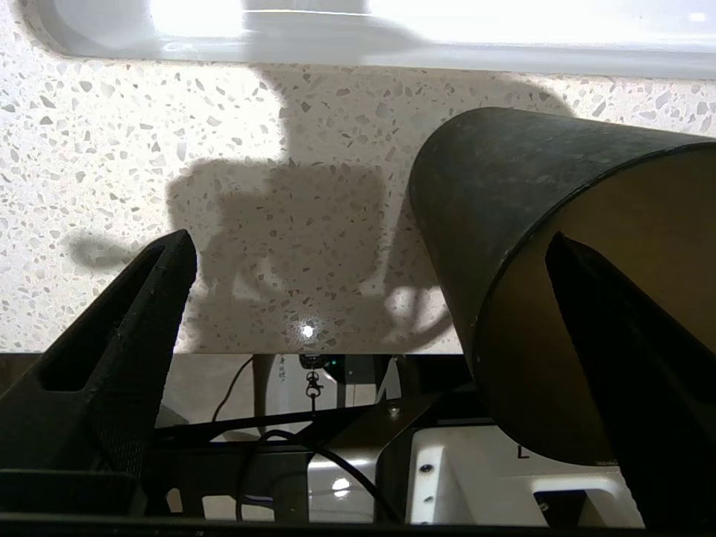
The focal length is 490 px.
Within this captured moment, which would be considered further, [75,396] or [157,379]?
[157,379]

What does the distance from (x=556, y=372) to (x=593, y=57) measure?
134mm

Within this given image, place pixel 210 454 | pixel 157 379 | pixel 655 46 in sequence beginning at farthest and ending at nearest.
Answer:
pixel 210 454 > pixel 655 46 > pixel 157 379

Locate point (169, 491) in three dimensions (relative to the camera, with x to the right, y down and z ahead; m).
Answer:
(-0.139, 0.164, 0.346)

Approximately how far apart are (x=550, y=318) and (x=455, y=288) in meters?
0.06

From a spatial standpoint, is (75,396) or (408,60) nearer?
(75,396)

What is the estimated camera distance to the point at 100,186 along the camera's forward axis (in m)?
0.19

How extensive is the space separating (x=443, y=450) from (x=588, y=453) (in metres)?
0.26

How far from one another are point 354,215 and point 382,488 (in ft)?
0.79

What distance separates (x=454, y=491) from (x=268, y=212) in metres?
0.25

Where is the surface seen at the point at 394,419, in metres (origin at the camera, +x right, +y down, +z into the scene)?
(0.028, 0.119, 0.382)

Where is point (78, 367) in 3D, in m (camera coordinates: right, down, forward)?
(-0.052, 0.018, 0.087)

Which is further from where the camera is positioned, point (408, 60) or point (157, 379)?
point (408, 60)

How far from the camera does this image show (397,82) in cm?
18.3

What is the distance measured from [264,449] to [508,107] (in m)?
0.28

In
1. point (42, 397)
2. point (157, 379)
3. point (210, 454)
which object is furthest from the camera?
point (210, 454)

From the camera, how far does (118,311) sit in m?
0.10

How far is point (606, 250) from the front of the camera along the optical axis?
0.16 m

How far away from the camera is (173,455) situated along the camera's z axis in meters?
0.34

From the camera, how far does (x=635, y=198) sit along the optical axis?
142 mm

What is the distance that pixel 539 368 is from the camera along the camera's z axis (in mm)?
137

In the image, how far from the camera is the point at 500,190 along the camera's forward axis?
0.362ft

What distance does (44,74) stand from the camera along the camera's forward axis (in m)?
0.17
